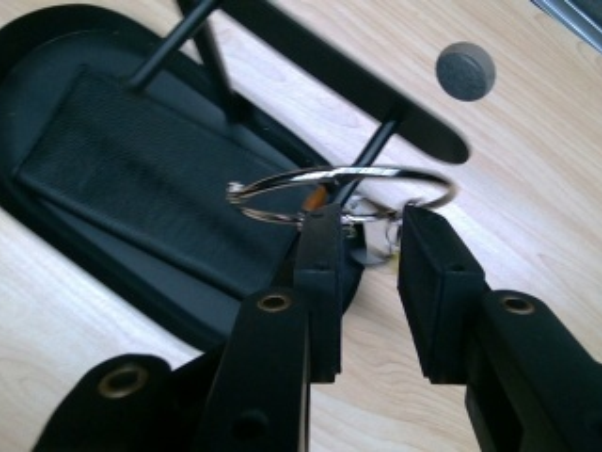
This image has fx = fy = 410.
How distant is the spot at column 448, row 168 from the spot at column 356, row 381 (mm)? Answer in a sentence. Answer: The distance of the spot at column 356, row 381 from the spot at column 448, row 168 is about 176 millimeters.
Say whether the spot at column 448, row 168 is located less than 230 millimeters from the camera that shot this. (yes/no) Answer: no
So how far away from us is the spot at column 458, row 405 in this picture (mm)? Answer in a sentence. Answer: The range from the camera to the spot at column 458, row 405 is 295 millimeters.
